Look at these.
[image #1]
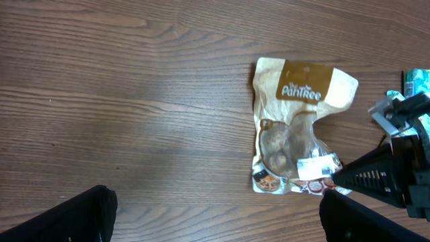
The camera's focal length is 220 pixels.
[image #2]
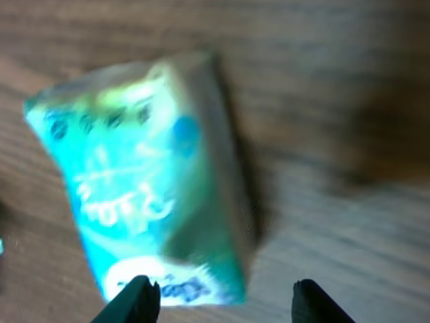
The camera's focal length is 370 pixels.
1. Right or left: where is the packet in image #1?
Right.
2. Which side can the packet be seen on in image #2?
Left.
